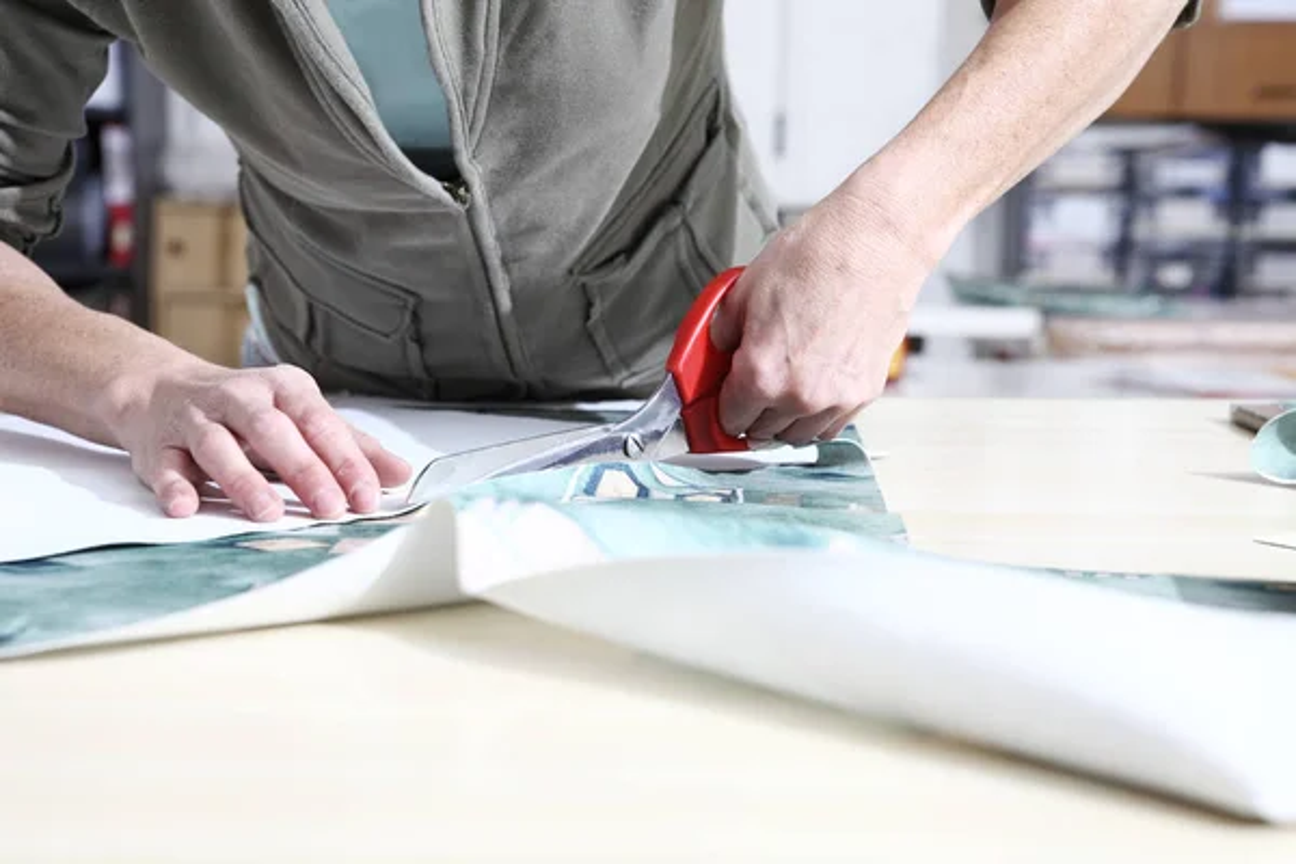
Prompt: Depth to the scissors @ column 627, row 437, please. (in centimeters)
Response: 121.8 centimeters.

